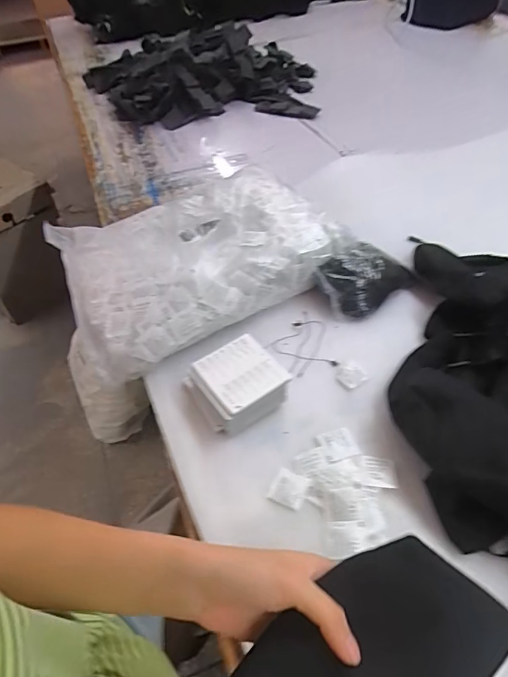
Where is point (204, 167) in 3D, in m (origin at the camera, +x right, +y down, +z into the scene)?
(-0.123, -0.425, 1.095)

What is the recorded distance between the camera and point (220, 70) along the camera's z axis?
4.329 feet

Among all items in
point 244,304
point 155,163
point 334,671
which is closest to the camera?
point 334,671

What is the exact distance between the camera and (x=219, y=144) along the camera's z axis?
4.426ft

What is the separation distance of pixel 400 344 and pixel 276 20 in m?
2.22

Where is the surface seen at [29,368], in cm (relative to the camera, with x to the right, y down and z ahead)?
(-86.3, 11.6, 169.6)

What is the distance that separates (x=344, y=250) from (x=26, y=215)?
1.60m

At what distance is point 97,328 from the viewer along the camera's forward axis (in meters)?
0.67

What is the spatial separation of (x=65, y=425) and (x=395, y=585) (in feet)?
4.66

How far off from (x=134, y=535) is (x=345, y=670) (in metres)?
0.17

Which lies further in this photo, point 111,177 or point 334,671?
point 111,177

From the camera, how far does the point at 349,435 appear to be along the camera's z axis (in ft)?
1.83

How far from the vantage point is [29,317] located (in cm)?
184.7

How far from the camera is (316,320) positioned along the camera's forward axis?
2.299 ft

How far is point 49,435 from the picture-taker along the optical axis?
1.48 metres

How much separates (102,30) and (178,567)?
87.51 inches

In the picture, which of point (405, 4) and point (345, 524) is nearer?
point (345, 524)

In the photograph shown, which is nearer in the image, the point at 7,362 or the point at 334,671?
the point at 334,671

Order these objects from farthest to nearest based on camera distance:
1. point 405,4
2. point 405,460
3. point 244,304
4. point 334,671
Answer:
1. point 405,4
2. point 244,304
3. point 405,460
4. point 334,671

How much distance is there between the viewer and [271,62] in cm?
149.5

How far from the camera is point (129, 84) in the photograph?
138.7 cm

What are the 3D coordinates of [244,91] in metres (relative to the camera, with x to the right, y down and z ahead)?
(-0.030, -0.776, 1.383)

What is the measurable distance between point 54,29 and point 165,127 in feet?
4.41
